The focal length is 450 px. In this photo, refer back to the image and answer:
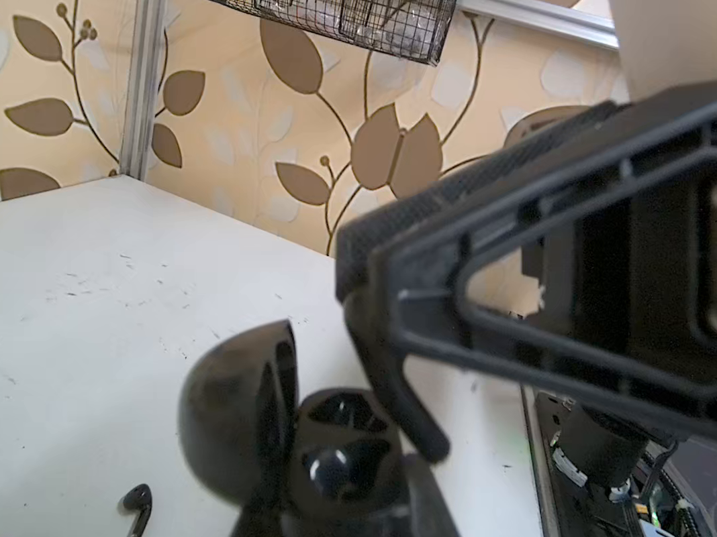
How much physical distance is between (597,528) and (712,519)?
152 mm

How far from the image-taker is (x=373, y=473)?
0.255 ft

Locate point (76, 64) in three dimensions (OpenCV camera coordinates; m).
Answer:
(-0.432, -0.293, 0.650)

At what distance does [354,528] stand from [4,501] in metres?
0.32

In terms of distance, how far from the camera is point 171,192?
0.85 meters

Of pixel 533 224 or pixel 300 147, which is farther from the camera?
pixel 300 147

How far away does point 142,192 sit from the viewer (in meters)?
0.74

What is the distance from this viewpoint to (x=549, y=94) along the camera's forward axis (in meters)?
0.64

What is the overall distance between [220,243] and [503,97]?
469 millimetres

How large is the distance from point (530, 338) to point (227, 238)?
0.65m

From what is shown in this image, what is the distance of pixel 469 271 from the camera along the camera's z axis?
0.07m

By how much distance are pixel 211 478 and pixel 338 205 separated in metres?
0.72

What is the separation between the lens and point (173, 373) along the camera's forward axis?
16.22 inches

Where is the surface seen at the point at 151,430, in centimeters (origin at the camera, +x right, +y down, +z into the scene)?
(-16.1, 11.6, 35.5)

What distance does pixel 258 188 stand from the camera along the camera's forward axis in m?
0.80

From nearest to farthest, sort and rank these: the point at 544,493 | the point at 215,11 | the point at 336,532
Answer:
the point at 336,532 < the point at 544,493 < the point at 215,11

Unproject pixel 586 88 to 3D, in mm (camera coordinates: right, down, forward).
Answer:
(325, -242, 631)

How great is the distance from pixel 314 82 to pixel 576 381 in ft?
2.35

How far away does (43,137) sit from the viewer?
639 mm

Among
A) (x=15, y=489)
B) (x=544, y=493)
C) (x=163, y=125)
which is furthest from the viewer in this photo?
(x=163, y=125)

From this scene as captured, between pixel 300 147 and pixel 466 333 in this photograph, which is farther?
pixel 300 147

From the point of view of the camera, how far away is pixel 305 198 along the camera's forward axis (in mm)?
787
